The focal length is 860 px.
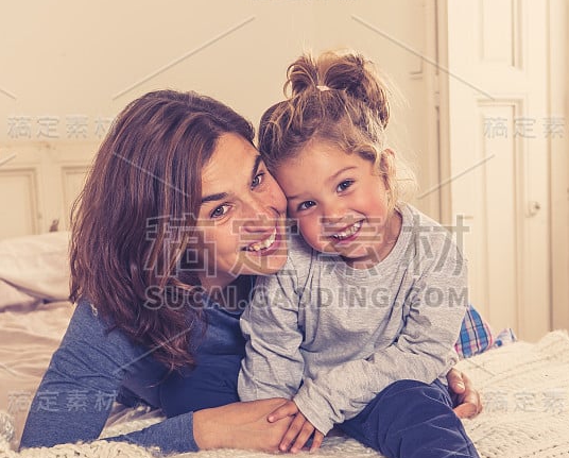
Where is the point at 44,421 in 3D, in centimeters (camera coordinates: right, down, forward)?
(-35, 28, 125)

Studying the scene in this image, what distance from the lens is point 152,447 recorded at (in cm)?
123

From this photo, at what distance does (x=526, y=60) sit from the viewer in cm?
315

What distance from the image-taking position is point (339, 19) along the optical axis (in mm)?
3660

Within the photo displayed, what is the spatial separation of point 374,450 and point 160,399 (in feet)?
1.34

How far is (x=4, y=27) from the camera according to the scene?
3305 mm

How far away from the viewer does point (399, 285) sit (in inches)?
53.2

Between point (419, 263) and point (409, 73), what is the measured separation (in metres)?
2.03

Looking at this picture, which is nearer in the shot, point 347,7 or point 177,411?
point 177,411

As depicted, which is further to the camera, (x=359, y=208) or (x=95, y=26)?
(x=95, y=26)

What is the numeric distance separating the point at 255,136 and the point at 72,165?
2.05 meters

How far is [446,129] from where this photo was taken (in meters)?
3.02

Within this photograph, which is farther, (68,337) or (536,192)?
(536,192)

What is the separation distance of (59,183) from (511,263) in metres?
1.76

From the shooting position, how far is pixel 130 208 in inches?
50.6

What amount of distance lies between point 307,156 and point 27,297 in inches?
57.3

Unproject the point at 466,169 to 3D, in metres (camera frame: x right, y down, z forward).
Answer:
(0.65, -0.21, 3.05)

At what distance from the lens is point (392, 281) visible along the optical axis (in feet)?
4.45

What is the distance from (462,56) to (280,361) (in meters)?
1.97

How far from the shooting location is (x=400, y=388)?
1218 millimetres

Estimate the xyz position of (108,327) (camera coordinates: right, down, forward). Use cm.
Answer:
(-26, 15, 129)
